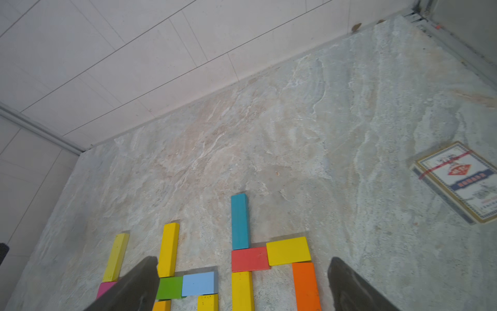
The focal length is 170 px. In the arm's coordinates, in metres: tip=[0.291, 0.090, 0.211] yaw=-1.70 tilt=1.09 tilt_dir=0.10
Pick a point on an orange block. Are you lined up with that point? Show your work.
Orange block: pixel (304, 273)
Where the gripper would land, going straight down: (296, 278)
Error right in the picture ≈ 0.012 m
Error up in the picture ≈ 0.006 m
Picture right, in the arm's axes = (cos(yaw), sin(yaw)) = (cos(-1.70), sin(-1.70)) = (-0.129, -0.992)
Picture up, in the arm's axes = (-sin(yaw), cos(yaw)) = (0.992, -0.129)
Move = error right * picture right + error up * picture up = 0.012 * (-0.129, -0.992) + 0.006 * (0.992, -0.129) = (0.004, -0.013) m
Target = tip + move = (0.291, 0.090) + (0.004, -0.013) = (0.295, 0.077) m
Distance to move = sqrt(0.004^2 + (-0.013)^2) = 0.014 m
Lined up (within 0.02 m)? 0.014 < 0.02, so yes
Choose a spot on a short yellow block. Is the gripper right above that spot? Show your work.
Short yellow block: pixel (166, 267)
Where the gripper would land, going straight down: (296, 278)
Error right in the picture ≈ -0.232 m
Error up in the picture ≈ 0.017 m
Picture right, in the arm's axes = (cos(yaw), sin(yaw)) = (cos(-1.70), sin(-1.70)) = (-0.129, -0.992)
Picture up, in the arm's axes = (-sin(yaw), cos(yaw)) = (0.992, -0.129)
Move = error right * picture right + error up * picture up = -0.232 * (-0.129, -0.992) + 0.017 * (0.992, -0.129) = (0.047, 0.228) m
Target = tip + move = (0.291, 0.090) + (0.047, 0.228) = (0.338, 0.318) m
Distance to move = sqrt(0.047^2 + 0.228^2) = 0.233 m
Lined up (within 0.02 m)? 0.233 >= 0.02, so no
